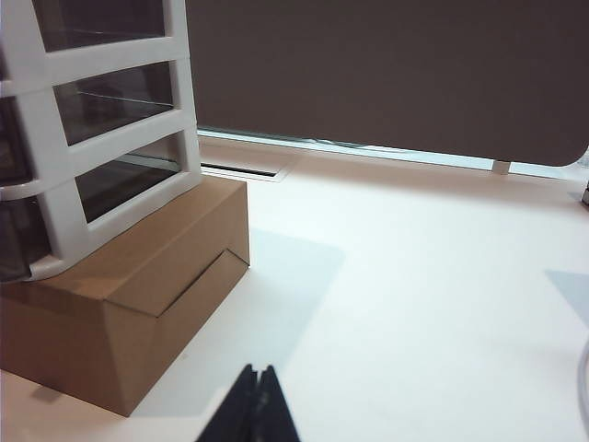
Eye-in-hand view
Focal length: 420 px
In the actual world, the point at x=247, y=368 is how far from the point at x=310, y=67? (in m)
0.501
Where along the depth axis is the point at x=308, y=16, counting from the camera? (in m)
0.606
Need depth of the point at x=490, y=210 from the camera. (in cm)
53.3
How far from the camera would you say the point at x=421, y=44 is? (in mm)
585
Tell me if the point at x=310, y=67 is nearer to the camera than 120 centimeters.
yep
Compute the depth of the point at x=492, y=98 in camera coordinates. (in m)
0.596
